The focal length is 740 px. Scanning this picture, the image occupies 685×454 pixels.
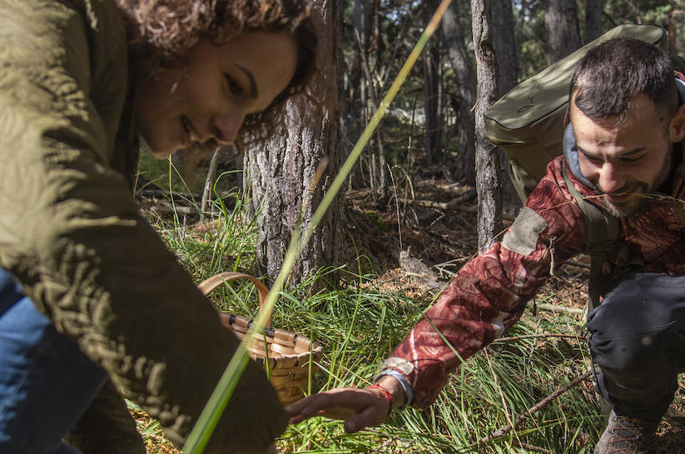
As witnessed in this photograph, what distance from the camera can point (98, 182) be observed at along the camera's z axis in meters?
0.95

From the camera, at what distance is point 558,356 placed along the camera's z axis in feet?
9.62

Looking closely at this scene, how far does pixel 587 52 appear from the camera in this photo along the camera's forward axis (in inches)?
98.5

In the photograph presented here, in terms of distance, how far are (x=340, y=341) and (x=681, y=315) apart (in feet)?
3.81

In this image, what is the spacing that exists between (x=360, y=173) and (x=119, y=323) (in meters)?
4.59

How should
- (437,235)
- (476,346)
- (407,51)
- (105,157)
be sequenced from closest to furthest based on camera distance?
1. (105,157)
2. (476,346)
3. (437,235)
4. (407,51)

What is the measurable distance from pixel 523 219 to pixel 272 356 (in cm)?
89

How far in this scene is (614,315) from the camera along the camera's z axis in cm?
223

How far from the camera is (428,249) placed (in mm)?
4568

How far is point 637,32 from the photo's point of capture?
269 centimetres

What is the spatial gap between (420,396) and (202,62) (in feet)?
3.62

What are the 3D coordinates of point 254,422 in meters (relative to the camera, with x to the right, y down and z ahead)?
(-0.13, 0.29, 1.10)

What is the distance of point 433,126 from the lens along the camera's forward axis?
34.5 ft

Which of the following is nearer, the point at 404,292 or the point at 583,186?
the point at 583,186

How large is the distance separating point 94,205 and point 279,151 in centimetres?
230

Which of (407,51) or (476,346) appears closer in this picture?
(476,346)

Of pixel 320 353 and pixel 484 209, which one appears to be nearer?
pixel 320 353

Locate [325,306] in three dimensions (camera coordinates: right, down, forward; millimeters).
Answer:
(-69, 328, 3012)

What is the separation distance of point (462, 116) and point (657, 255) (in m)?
6.88

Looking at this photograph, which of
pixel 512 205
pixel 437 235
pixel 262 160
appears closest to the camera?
pixel 262 160

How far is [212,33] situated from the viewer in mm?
1239

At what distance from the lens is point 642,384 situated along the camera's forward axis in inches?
85.9

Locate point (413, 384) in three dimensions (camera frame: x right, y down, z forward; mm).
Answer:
(187, 417, 1949)
